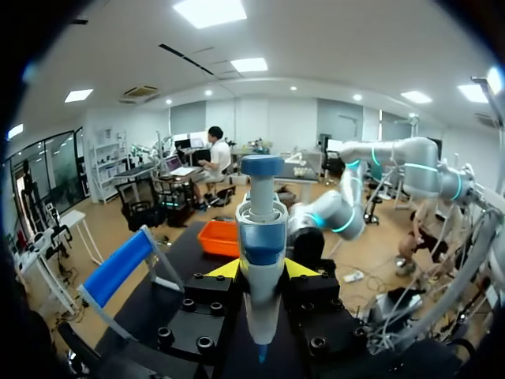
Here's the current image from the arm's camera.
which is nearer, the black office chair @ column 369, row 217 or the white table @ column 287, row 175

The white table

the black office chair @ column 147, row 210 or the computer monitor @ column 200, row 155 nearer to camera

The black office chair

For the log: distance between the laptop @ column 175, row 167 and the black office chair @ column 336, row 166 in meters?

3.949 meters

